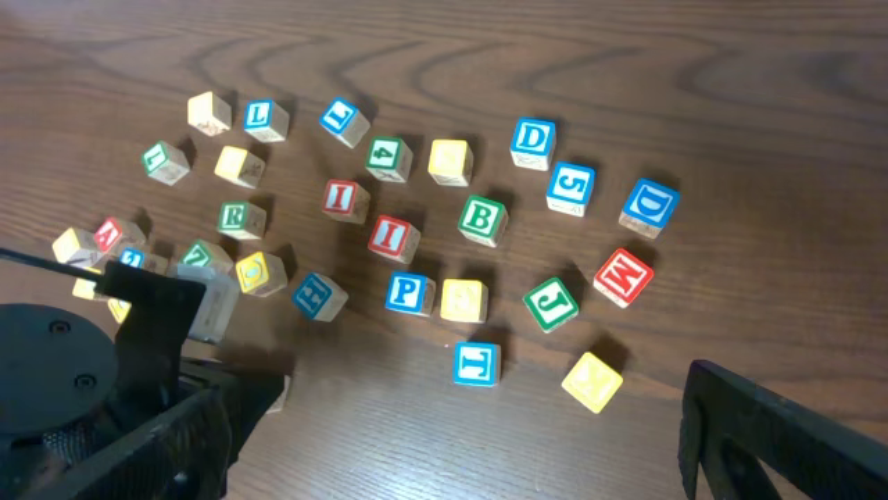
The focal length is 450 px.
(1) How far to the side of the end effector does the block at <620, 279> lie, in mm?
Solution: 126 mm to the right
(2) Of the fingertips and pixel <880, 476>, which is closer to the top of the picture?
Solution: the fingertips
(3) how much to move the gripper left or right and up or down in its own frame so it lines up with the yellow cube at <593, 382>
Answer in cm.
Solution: 10 cm to the right and 14 cm down
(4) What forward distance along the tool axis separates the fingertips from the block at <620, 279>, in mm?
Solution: ~207 mm
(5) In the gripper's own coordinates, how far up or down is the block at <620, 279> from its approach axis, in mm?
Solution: 80 mm down
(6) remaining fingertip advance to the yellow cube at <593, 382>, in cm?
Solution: ~17 cm
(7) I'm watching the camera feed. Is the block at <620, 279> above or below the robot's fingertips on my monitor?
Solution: above
